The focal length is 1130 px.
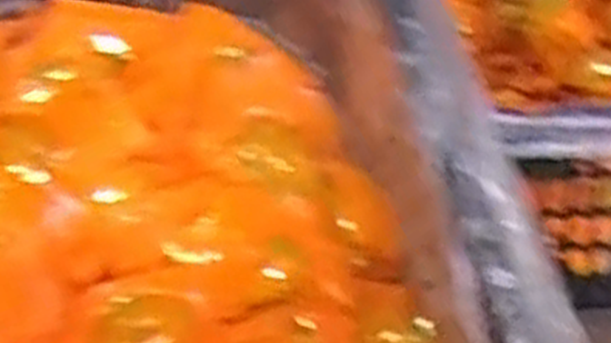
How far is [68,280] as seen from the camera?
64.2 cm

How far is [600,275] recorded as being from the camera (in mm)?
996

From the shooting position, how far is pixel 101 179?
0.667 meters

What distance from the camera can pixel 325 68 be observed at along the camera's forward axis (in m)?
0.698

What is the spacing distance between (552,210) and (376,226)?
0.303 m

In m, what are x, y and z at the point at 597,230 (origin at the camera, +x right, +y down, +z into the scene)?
(0.251, 0.051, 0.952)

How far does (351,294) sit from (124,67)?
200 mm

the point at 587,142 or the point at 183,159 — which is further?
the point at 587,142

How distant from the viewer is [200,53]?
72.6 cm

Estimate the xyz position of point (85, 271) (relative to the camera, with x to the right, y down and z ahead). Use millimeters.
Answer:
(-123, 56, 651)

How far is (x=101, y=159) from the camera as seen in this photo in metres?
0.671

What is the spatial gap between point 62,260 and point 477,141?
0.255m

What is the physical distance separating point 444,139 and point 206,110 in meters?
0.216

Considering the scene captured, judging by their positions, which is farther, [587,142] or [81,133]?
[587,142]

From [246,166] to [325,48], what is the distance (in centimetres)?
8.7

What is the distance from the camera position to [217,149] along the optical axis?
70.2 cm

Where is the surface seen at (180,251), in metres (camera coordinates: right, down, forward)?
(-0.073, 0.047, 0.673)

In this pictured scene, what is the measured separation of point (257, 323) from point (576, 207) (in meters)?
0.368

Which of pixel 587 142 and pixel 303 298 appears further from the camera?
pixel 587 142

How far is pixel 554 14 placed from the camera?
0.973 m

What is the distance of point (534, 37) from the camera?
0.989m
